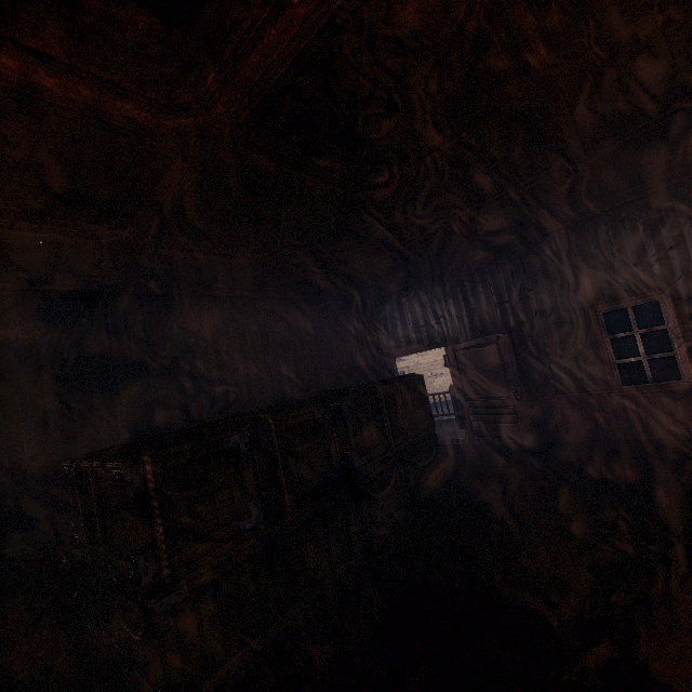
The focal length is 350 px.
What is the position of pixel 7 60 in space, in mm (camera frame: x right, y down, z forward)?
(-1710, -1442, 1745)

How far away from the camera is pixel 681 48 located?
2.68 metres

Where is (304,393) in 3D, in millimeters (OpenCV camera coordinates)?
(-803, 907, 6676)

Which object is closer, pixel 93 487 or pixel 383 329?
pixel 93 487

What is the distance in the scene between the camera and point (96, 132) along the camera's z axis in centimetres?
229

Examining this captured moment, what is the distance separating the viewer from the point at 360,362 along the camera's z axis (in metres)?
8.02

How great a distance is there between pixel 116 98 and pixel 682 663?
185 inches

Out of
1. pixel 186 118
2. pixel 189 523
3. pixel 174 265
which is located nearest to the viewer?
pixel 186 118

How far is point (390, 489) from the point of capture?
4.51m

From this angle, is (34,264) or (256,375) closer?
(34,264)

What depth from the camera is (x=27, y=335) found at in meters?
3.90

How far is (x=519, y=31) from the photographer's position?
2.23m

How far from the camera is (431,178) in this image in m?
3.83

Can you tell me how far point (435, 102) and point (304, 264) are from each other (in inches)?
131

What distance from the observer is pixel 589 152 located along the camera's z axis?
403cm

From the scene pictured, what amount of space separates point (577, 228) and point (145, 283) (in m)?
7.03

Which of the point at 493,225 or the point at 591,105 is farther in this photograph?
the point at 493,225

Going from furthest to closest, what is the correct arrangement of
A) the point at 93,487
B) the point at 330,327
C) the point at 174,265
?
1. the point at 330,327
2. the point at 174,265
3. the point at 93,487

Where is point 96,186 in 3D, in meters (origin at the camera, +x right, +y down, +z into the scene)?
(-2.01, -1.29, 2.79)

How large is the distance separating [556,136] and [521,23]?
1.73m

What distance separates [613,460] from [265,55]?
248 inches

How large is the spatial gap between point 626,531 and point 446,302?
5.17m

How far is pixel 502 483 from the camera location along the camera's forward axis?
5.07 meters
